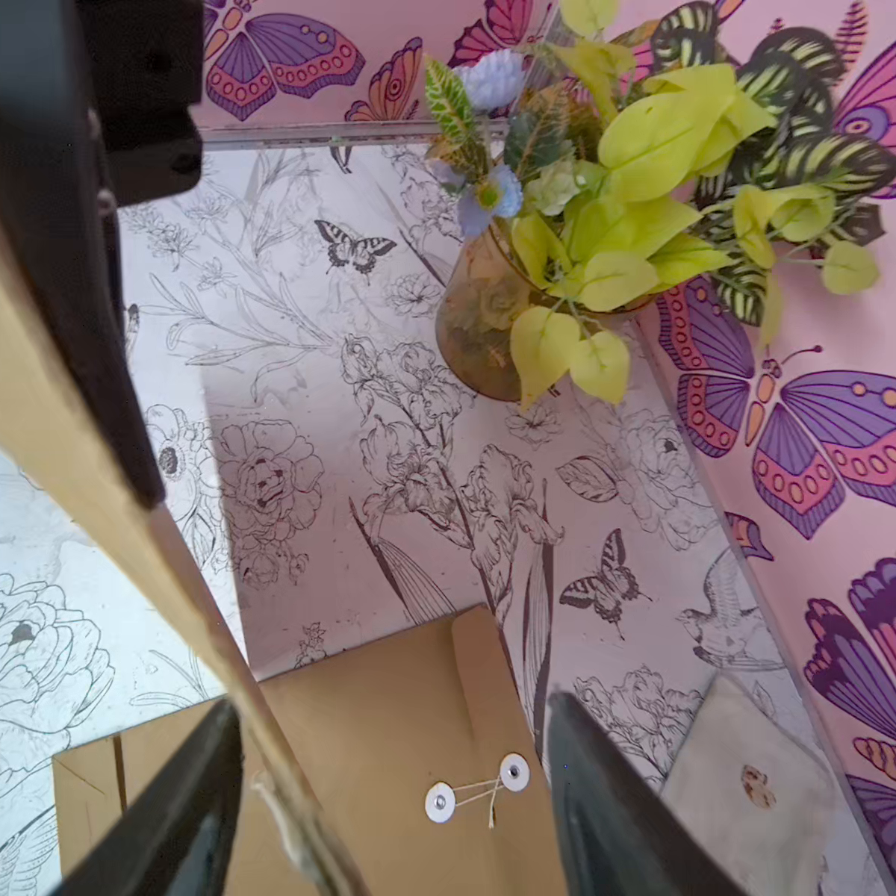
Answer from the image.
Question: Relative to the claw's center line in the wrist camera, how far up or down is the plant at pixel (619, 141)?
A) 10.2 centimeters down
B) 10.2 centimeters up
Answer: B) 10.2 centimeters up

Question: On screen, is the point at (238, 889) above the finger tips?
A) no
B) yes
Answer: A) no

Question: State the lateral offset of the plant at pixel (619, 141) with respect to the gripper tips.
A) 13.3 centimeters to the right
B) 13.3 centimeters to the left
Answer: A) 13.3 centimeters to the right

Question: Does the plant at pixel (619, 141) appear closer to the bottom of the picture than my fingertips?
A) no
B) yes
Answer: A) no

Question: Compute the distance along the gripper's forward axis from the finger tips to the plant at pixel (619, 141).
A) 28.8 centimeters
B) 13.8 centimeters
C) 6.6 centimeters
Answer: A) 28.8 centimeters

